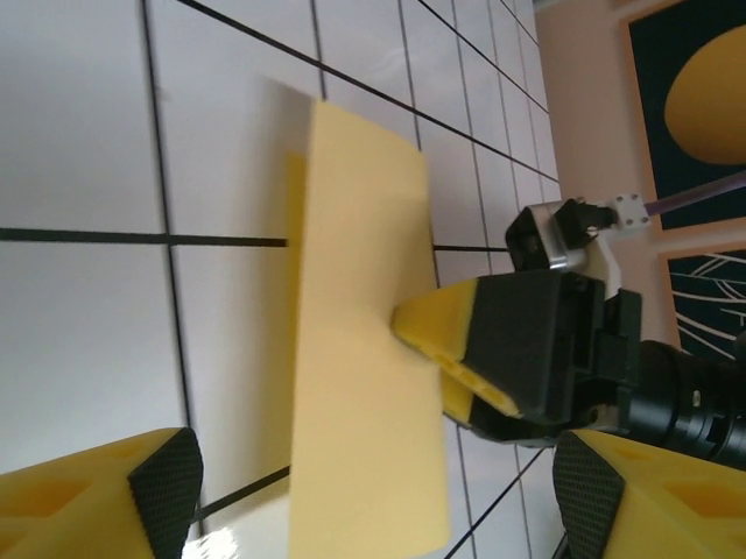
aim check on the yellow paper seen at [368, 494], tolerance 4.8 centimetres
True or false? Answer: false
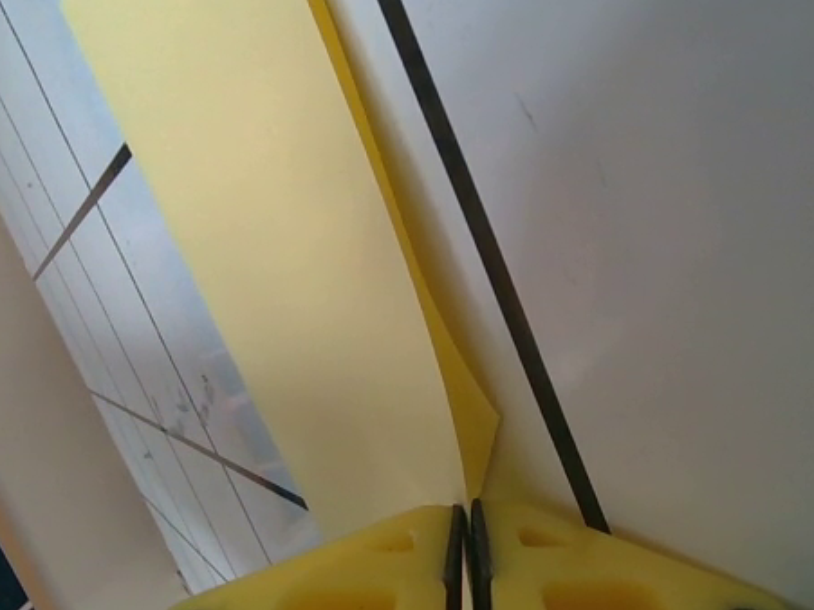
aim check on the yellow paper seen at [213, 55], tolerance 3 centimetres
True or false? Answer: false
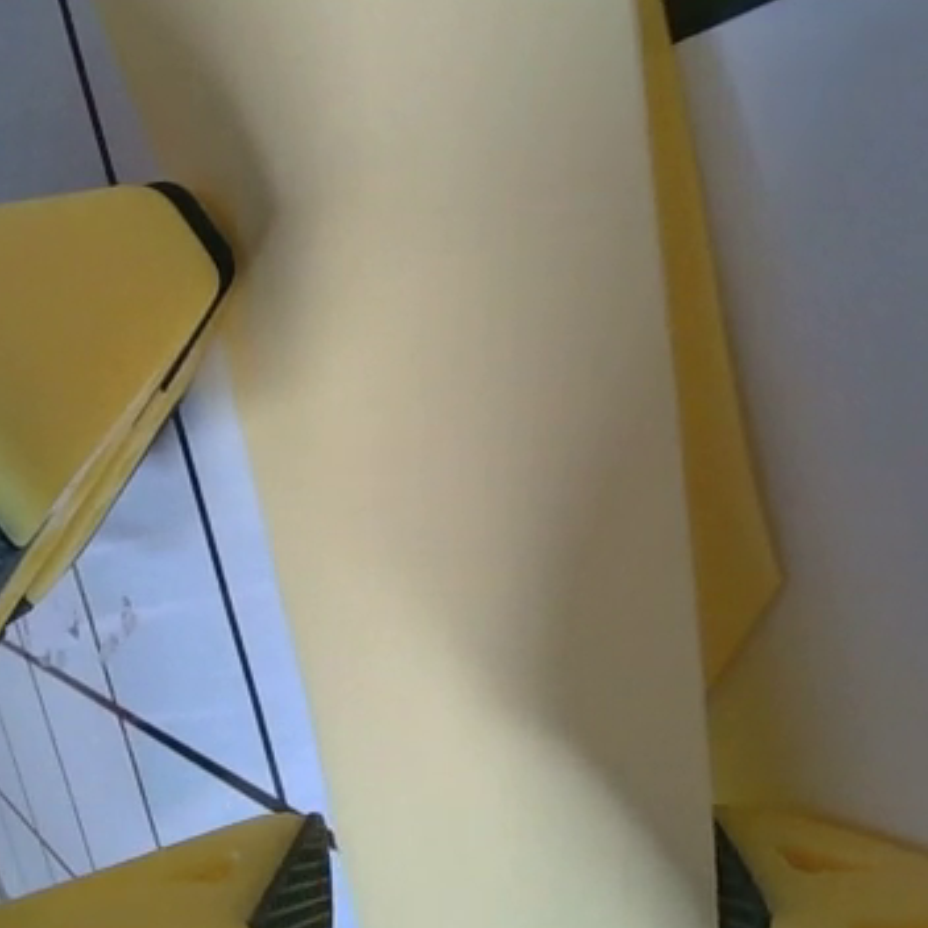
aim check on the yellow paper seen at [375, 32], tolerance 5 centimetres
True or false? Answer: false
